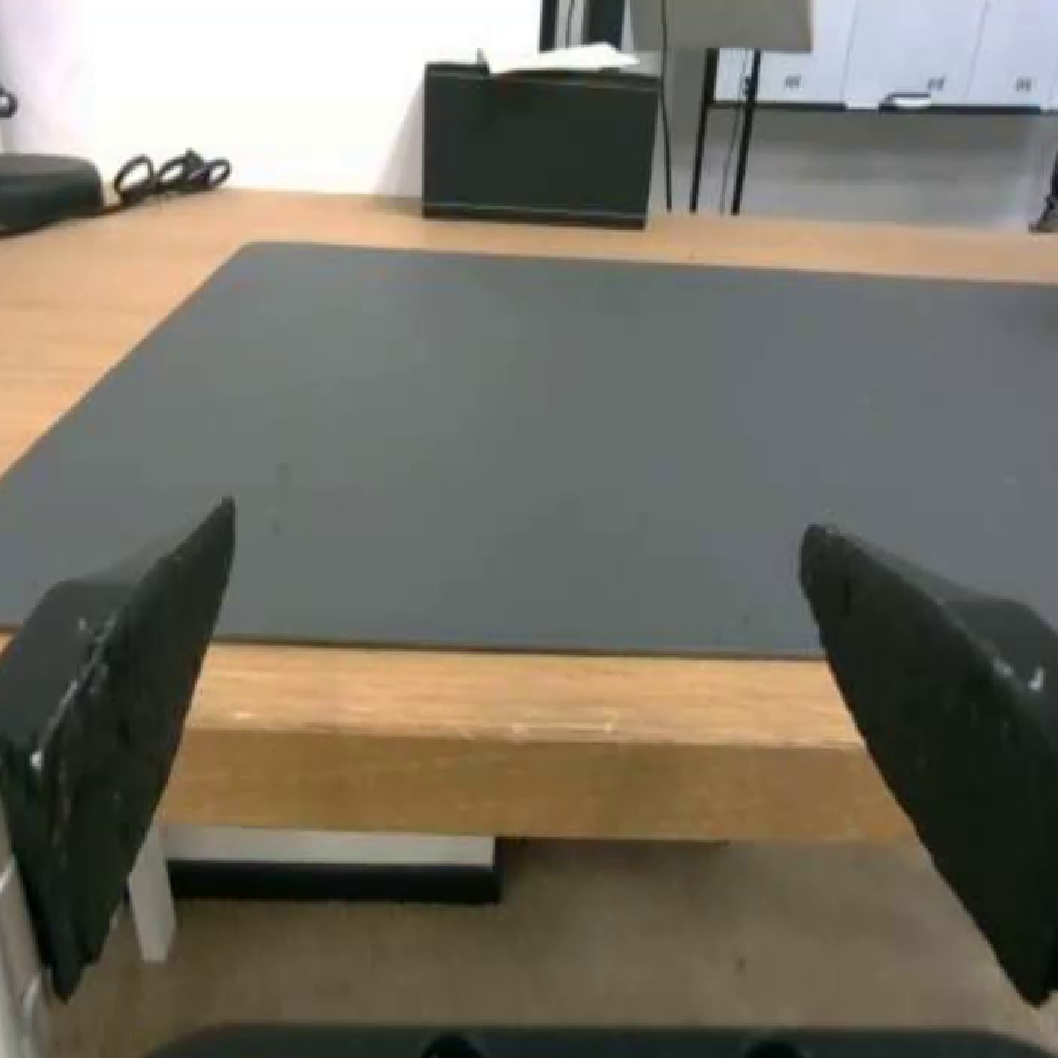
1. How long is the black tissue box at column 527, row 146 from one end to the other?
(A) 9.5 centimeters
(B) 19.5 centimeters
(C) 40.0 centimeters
B
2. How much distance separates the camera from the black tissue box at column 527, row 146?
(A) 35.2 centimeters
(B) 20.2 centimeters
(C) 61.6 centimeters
C
